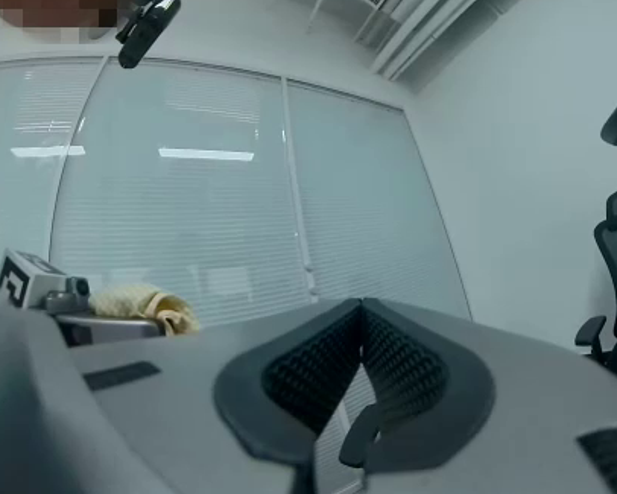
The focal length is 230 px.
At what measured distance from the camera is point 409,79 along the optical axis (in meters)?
1.81

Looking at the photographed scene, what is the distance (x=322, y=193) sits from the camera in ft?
3.96

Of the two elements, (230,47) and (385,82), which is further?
(385,82)

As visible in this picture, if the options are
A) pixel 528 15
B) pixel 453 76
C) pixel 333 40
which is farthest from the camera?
pixel 333 40

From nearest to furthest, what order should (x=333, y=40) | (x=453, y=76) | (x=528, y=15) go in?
(x=528, y=15)
(x=453, y=76)
(x=333, y=40)

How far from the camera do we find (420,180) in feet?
4.95

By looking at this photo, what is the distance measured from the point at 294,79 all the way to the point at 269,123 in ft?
1.45

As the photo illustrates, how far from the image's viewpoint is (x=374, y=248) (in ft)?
4.07

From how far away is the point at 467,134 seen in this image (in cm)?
134.8

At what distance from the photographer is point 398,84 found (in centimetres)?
172.7

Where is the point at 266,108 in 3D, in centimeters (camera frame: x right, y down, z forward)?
(-27.8, -78.0, 119.9)

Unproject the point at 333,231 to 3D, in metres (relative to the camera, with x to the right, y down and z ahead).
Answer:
(0.126, -0.076, 1.181)

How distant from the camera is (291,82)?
130.0 centimetres

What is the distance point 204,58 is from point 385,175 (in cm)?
138.2

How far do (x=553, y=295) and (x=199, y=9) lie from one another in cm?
319.3

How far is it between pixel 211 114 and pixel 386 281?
1292 millimetres

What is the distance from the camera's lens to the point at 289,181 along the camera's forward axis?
1156 millimetres

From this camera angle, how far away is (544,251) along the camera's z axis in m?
0.97

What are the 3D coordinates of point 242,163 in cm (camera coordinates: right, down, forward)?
(-33.7, -39.4, 109.3)

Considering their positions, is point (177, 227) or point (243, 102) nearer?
point (177, 227)

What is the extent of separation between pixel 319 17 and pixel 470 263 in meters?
2.65

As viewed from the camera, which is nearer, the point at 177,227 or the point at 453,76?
the point at 177,227

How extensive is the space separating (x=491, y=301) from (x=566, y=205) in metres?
0.84
